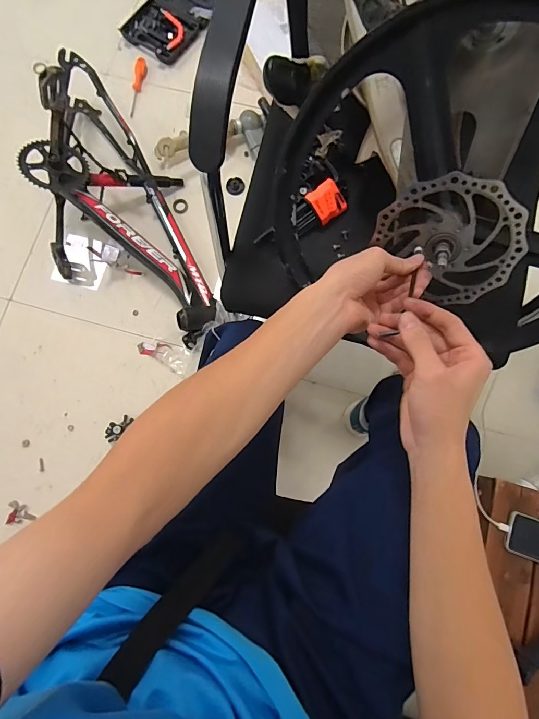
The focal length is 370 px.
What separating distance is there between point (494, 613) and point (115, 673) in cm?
32.2

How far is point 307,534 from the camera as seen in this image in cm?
44.6

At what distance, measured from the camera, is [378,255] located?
35.8cm

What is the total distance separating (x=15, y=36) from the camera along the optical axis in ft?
4.17

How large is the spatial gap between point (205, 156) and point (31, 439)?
0.89 metres

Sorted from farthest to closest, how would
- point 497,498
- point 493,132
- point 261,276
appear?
1. point 497,498
2. point 261,276
3. point 493,132

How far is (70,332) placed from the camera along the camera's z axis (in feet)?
3.50

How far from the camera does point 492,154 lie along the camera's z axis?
17.62 inches

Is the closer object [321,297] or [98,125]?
[321,297]

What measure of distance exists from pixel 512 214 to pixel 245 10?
37.9 cm

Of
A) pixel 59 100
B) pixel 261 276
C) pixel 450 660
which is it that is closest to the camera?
pixel 450 660

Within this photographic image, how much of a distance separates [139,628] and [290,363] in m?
0.29

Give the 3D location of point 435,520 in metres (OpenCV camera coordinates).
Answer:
(0.134, 0.130, 0.302)

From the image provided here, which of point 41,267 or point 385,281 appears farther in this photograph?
point 41,267

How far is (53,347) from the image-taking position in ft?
3.48

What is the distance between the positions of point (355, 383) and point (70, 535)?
0.87 m

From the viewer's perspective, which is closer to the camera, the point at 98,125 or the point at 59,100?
the point at 59,100

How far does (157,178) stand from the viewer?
1.13 metres

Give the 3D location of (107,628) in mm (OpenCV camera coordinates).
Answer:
(-160, 265, 367)

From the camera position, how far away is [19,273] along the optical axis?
1101 millimetres

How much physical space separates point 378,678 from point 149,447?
0.34 meters

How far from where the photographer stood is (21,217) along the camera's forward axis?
1.11 m

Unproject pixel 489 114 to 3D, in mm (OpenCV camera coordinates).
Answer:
(257, -286, 435)
